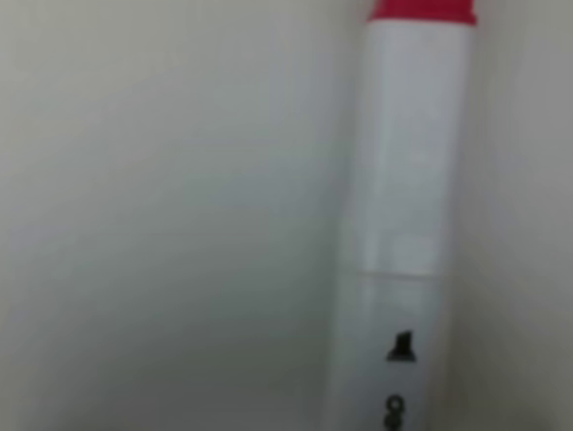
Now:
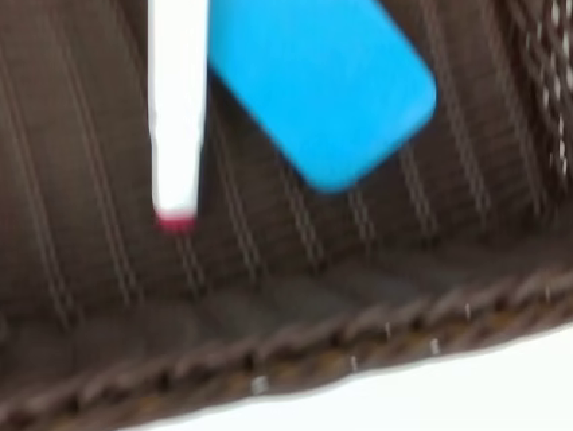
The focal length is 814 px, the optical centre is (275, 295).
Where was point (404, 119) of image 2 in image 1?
out of view
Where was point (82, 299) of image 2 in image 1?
out of view
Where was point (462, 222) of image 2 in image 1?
out of view
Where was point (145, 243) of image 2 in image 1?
out of view
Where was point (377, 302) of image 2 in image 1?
out of view
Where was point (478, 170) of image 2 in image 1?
out of view
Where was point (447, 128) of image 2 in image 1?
out of view
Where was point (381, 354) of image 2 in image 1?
out of view
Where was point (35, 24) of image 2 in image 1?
out of view
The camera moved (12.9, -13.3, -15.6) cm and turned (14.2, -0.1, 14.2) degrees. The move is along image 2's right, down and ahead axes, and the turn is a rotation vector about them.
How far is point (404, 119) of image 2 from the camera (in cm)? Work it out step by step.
Match in image 1: out of view, so can't triangulate
Estimated depth: about 25.2 cm
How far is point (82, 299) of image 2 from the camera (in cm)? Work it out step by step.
Match in image 1: out of view, so can't triangulate
Estimated depth: about 27.4 cm
